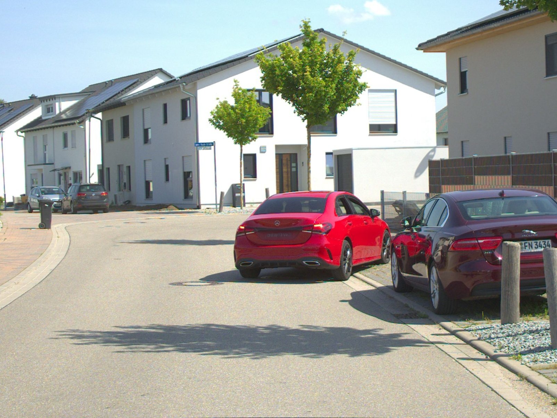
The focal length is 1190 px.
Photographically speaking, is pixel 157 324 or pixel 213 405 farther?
pixel 157 324

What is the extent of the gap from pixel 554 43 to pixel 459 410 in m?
26.8

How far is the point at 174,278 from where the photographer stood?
19.5m

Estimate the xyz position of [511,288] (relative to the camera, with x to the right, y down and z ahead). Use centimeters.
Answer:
(237, 80, 1210)

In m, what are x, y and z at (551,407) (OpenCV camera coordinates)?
(1.92, 1.38, 8.36)

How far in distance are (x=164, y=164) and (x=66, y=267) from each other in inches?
1676

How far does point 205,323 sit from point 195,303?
2.10m

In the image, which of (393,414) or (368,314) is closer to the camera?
(393,414)

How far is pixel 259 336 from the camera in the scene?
1233cm

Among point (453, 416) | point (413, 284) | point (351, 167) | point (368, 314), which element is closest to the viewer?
point (453, 416)

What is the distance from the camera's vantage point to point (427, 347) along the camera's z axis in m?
11.5

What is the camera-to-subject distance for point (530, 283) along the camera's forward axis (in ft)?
41.3

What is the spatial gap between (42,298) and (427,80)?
46403mm

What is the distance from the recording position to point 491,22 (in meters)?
36.5

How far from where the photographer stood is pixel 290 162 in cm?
5918

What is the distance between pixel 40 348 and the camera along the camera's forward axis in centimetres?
1127

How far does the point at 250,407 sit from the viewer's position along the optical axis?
837 cm

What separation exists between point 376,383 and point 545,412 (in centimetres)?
160

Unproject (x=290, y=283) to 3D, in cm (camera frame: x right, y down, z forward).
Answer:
(19, 115, 1870)

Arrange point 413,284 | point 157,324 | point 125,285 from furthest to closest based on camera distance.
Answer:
point 125,285 → point 413,284 → point 157,324

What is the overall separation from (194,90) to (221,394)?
5063 cm

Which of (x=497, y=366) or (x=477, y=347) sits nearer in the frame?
(x=497, y=366)

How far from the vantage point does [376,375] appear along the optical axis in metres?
9.69
